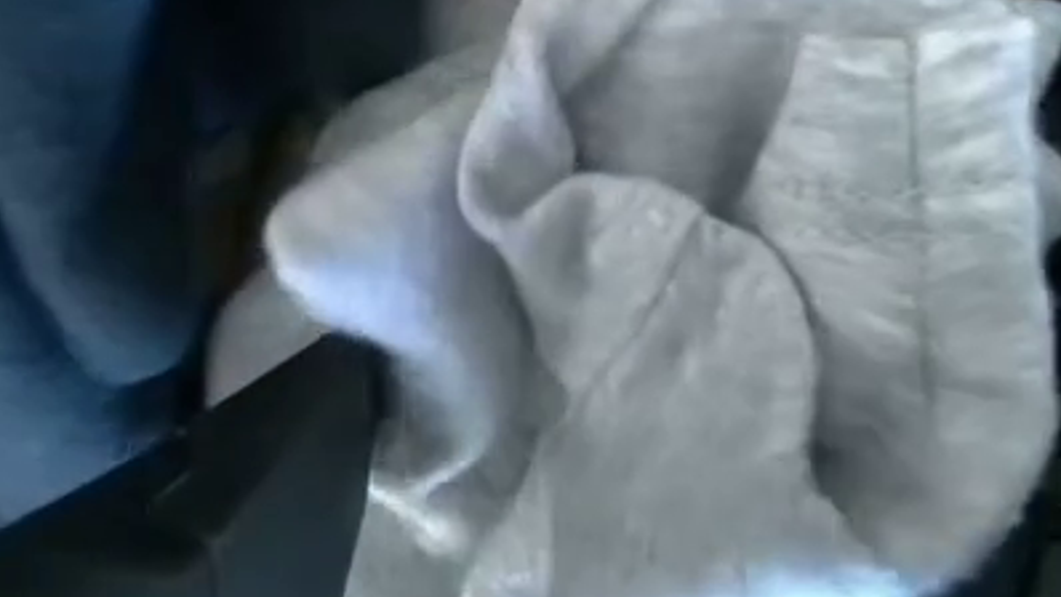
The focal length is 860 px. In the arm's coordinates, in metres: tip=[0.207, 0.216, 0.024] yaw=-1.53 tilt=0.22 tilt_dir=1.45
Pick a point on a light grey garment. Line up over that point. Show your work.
Light grey garment: pixel (705, 273)
Going straight down, the gripper lands at: (574, 365)
Error right in the image ≈ 0.014 m
Error up in the image ≈ 0.022 m
Image right, in the arm's axes = (cos(yaw), sin(yaw)) = (cos(-1.53), sin(-1.53)) = (0.041, -0.999)
Image up, in the arm's axes = (-sin(yaw), cos(yaw)) = (0.999, 0.041)
Move = error right × image right + error up × image up = 0.014 × (0.041, -0.999) + 0.022 × (0.999, 0.041) = (0.023, -0.013) m
Goal = tip + move = (0.207, 0.216) + (0.023, -0.013) = (0.230, 0.203) m
Length of the move = √(0.023² + (-0.013)²) = 0.026 m
Lined up already (within 0.02 m)? 0.026 ≥ 0.02, so no
